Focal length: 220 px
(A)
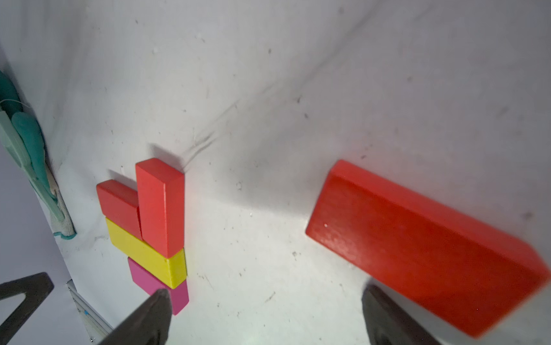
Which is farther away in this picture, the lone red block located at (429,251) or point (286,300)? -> Point (286,300) lies farther out.
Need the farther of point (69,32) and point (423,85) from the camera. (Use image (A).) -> Point (69,32) is more distant.
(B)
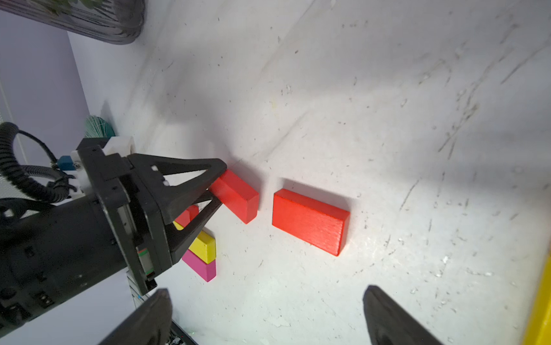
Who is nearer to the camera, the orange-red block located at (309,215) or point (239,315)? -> The orange-red block located at (309,215), I think.
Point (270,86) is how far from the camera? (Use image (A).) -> Approximately 90 millimetres.
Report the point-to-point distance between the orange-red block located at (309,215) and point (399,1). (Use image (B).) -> Roughly 127 millimetres in a straight line.
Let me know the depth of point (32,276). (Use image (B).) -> The camera is 114 millimetres from point (32,276).
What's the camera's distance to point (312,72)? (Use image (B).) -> Roughly 151 millimetres.
